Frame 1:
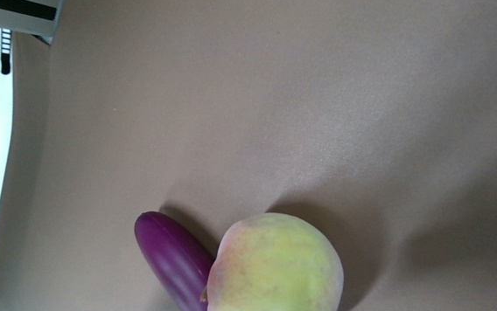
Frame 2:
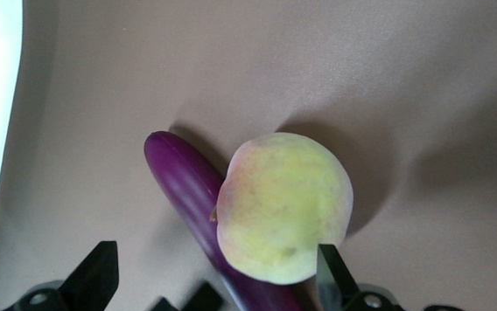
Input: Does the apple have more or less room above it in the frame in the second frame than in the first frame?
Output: Less.
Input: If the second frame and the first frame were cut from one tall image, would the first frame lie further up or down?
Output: Up.
